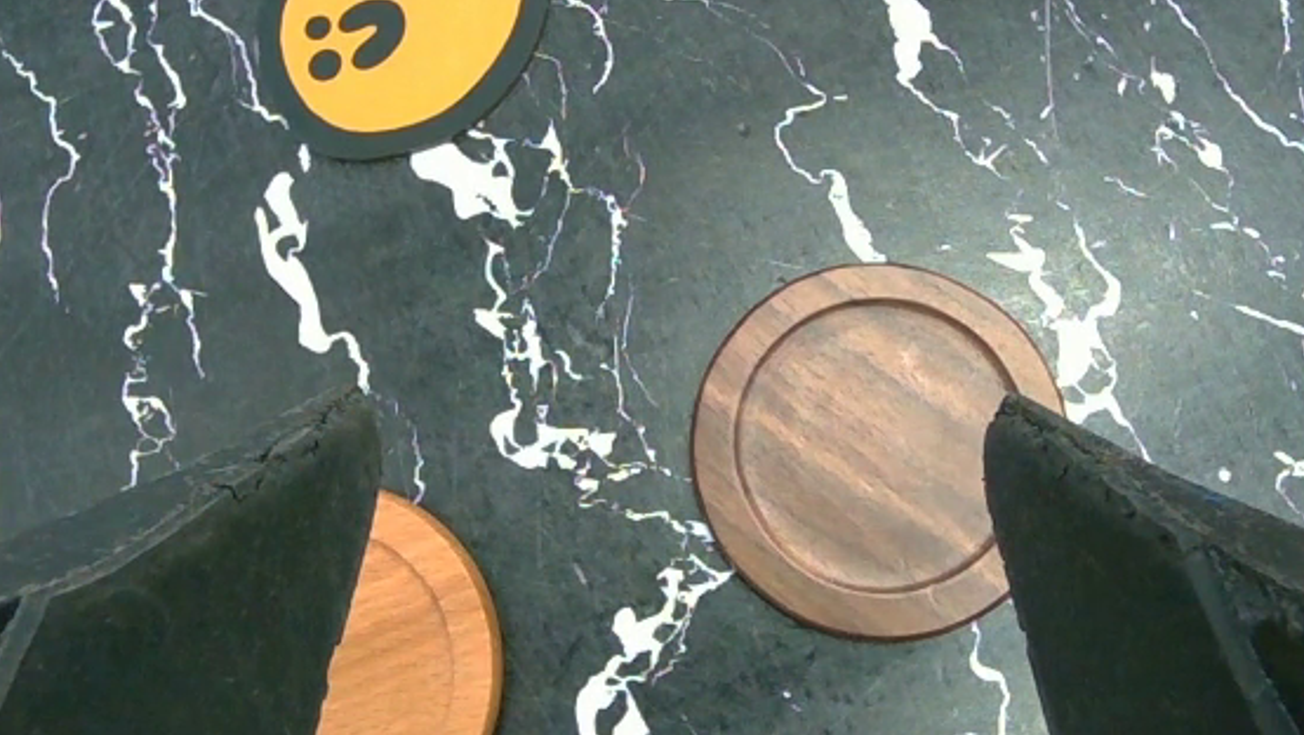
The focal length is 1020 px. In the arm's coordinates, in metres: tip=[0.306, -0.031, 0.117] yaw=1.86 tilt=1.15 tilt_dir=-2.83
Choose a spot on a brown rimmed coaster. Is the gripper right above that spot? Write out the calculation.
Brown rimmed coaster: at (862, 375)
Spot straight below the gripper: (708, 478)
Error right in the picture ≈ 0.037 m
Error up in the picture ≈ 0.024 m
Picture right, in the arm's axes = (cos(yaw), sin(yaw)) = (cos(1.86), sin(1.86)) = (-0.285, 0.958)
Picture up, in the arm's axes = (-sin(yaw), cos(yaw)) = (-0.958, -0.285)
Move = error right × picture right + error up × picture up = 0.037 × (-0.285, 0.958) + 0.024 × (-0.958, -0.285) = (-0.034, 0.029) m
Goal = tip + move = (0.306, -0.031) + (-0.034, 0.029) = (0.272, -0.002) m
Length of the move = √((-0.034)² + 0.029²) = 0.045 m
Lined up (within 0.02 m)? 0.045 ≥ 0.02, so no
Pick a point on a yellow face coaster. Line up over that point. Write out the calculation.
Yellow face coaster: at (403, 12)
Spot straight below the gripper: (708, 478)
Error right in the picture ≈ -0.086 m
Error up in the picture ≈ 0.130 m
Picture right, in the arm's axes = (cos(yaw), sin(yaw)) = (cos(1.86), sin(1.86)) = (-0.285, 0.958)
Picture up, in the arm's axes = (-sin(yaw), cos(yaw)) = (-0.958, -0.285)
Move = error right × picture right + error up × picture up = -0.086 × (-0.285, 0.958) + 0.130 × (-0.958, -0.285) = (-0.100, -0.119) m
Goal = tip + move = (0.306, -0.031) + (-0.100, -0.119) = (0.206, -0.150) m
Length of the move = √((-0.100)² + (-0.119)²) = 0.155 m
Lined up before the move (within 0.02 m)? 0.155 ≥ 0.02, so no
